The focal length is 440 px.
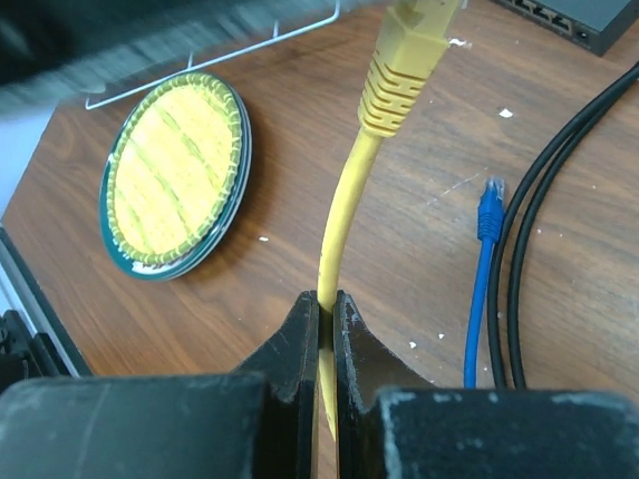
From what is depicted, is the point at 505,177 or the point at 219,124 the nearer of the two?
the point at 505,177

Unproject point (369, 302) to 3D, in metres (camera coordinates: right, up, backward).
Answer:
(0.035, -0.044, -0.303)

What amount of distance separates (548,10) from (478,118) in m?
0.071

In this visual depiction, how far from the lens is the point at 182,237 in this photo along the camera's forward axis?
0.377 meters

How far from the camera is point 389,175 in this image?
315 mm

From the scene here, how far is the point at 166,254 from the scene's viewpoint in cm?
37.8

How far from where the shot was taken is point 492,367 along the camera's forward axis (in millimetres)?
244

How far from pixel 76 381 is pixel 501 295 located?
258mm

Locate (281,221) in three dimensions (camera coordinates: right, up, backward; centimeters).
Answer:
(-3.1, 1.5, -36.1)

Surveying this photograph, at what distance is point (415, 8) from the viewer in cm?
7.6

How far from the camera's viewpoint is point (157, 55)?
0.219 ft

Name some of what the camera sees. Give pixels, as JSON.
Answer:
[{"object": "yellow cable", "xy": [400, 74]}]

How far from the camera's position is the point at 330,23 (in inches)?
14.82

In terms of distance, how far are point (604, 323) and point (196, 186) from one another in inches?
12.62

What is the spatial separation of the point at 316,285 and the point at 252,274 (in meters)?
0.064

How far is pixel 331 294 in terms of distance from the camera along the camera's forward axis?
0.417ft

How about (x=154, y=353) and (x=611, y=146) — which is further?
(x=154, y=353)
